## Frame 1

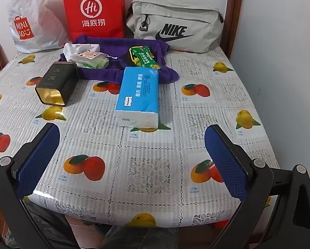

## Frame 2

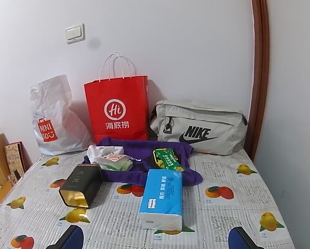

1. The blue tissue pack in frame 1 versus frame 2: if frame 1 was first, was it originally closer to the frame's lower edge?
no
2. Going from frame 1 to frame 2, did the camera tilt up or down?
up
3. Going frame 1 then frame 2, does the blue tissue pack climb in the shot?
no
